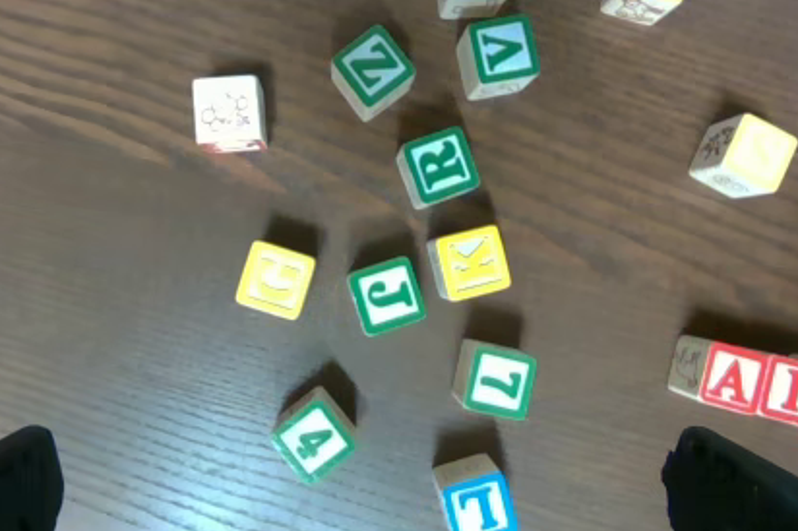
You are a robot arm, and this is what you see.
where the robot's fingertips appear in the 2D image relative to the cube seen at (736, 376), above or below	Below
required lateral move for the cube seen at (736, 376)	Right
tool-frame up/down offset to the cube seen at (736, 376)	Down 11.5 cm
